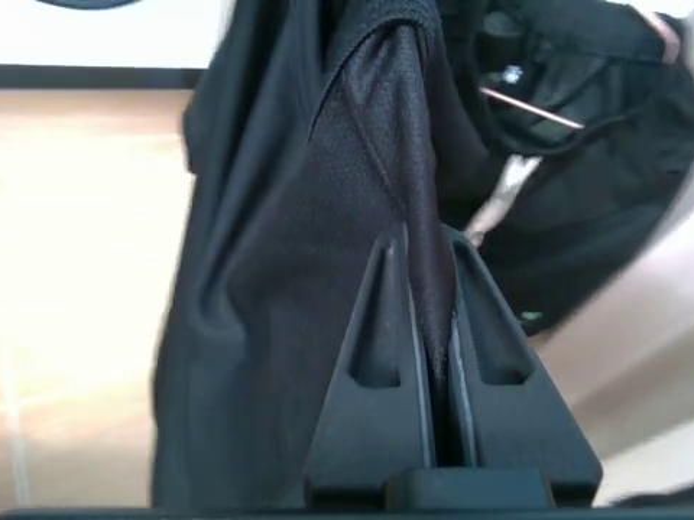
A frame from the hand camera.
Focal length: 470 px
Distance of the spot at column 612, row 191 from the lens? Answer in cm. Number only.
47.6
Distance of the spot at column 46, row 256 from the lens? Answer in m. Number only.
1.108
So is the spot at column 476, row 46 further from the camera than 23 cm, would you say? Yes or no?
Yes
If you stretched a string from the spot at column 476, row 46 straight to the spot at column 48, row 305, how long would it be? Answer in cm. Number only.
101.3
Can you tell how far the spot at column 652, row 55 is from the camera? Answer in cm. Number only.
39.7
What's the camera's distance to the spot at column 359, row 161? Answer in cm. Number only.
12.0
